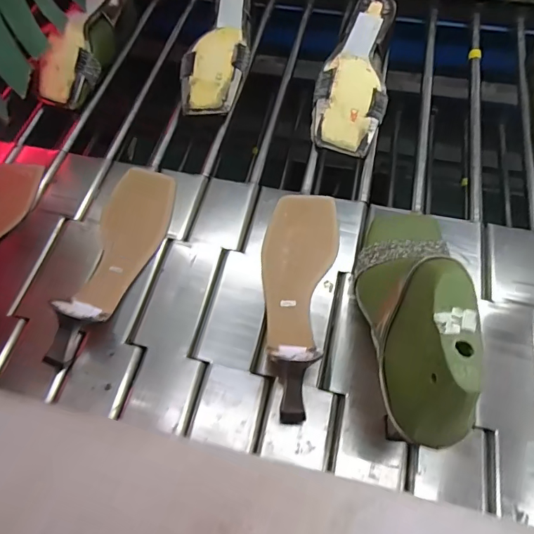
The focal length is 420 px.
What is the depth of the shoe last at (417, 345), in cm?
36.1
